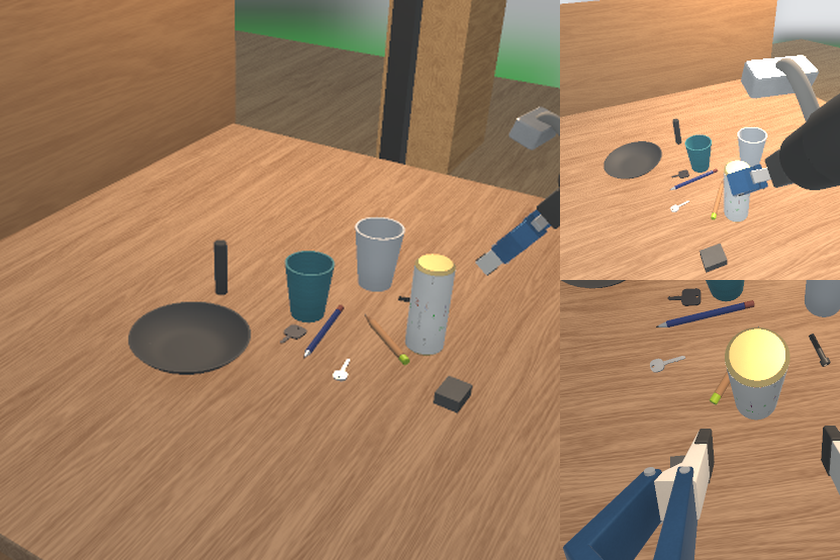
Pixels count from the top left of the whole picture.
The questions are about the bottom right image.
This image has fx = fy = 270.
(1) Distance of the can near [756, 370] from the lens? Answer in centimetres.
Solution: Its depth is about 20 cm.
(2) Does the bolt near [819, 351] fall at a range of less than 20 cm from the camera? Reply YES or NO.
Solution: NO
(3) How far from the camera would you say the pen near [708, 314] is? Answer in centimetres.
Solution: The pen near [708, 314] sits about 36 cm away.
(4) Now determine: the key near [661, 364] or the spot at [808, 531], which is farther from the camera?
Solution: That's the key near [661, 364].
